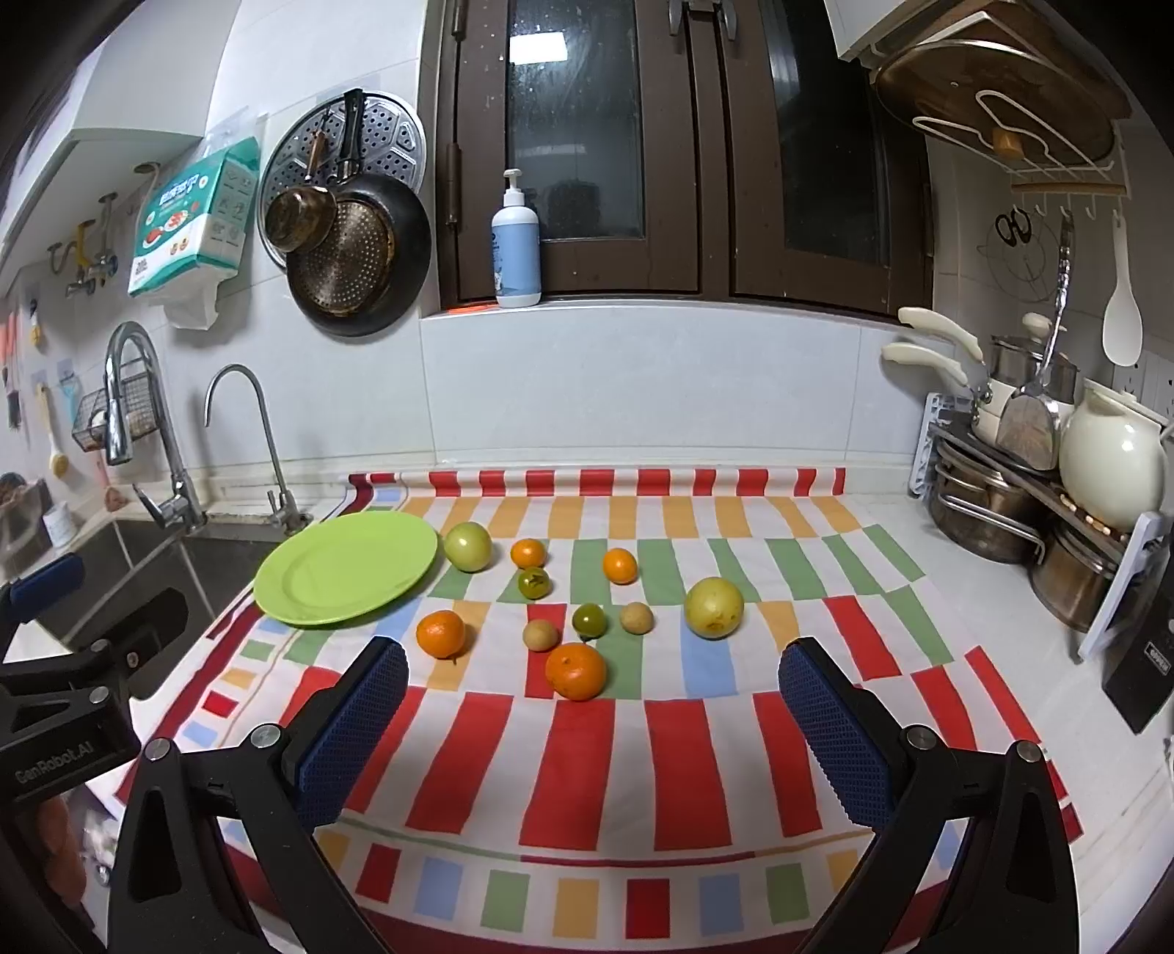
| the green apple at (x=467, y=545) aperture needed (mm) | 50 |
| the green apple at (x=467, y=545) vs the yellow apple at (x=714, y=607) nearer | yellow apple |
| camera range to the empty green plate (mm) | 446 |
